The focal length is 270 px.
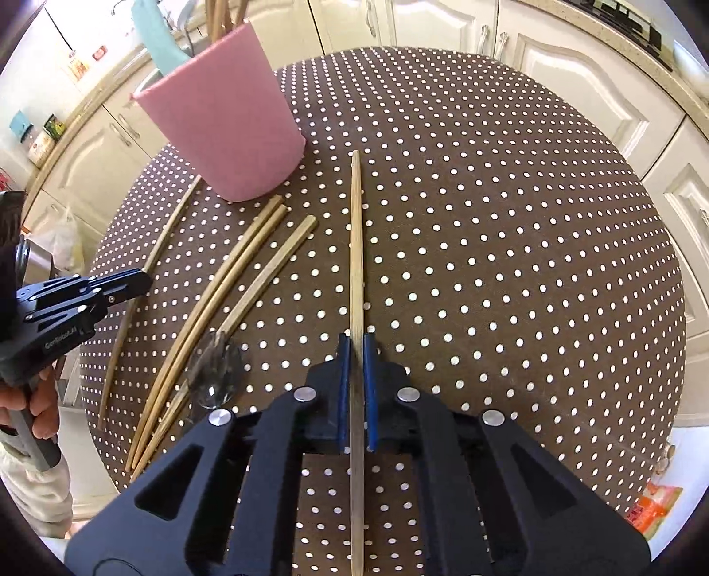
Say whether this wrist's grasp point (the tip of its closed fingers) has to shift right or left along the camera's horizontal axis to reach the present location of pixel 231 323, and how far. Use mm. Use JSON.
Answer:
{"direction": "left", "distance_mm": 72}

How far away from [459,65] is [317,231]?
0.744 feet

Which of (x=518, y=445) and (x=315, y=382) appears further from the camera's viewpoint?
(x=315, y=382)

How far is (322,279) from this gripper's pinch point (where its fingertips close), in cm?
4.2

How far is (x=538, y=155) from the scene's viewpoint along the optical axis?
147mm

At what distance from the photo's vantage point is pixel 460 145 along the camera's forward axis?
16.0cm

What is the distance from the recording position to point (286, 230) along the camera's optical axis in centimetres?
15.9

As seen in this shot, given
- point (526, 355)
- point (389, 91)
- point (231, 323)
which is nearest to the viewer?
point (526, 355)

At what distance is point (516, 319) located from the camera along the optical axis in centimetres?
11.7

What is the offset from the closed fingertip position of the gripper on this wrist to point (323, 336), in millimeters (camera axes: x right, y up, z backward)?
(-18, 6, -4)

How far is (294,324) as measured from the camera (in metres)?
0.138

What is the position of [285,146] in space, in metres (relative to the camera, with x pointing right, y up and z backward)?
(-0.048, 0.084, -0.161)

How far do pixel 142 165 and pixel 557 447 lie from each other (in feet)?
3.960

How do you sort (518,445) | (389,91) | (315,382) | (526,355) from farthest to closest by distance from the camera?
(389,91)
(526,355)
(315,382)
(518,445)

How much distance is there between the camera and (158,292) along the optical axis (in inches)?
6.46

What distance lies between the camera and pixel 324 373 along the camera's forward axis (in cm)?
9.1

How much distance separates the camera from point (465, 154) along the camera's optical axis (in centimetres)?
15.7

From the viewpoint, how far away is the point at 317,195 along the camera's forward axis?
0.540ft

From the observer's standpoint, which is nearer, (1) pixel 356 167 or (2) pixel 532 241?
(2) pixel 532 241

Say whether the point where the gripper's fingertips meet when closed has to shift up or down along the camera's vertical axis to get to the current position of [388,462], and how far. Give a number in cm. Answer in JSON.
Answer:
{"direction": "down", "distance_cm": 5.1}

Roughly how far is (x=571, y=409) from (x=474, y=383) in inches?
2.37

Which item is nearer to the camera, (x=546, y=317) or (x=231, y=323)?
(x=546, y=317)

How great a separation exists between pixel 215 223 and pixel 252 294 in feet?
0.229

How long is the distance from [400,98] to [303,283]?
16.8 cm

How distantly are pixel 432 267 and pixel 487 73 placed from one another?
0.218 meters

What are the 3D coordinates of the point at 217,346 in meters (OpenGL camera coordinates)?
(-0.080, -0.041, -0.138)

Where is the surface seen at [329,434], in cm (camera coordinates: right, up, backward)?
(-0.8, -4.3, -6.4)
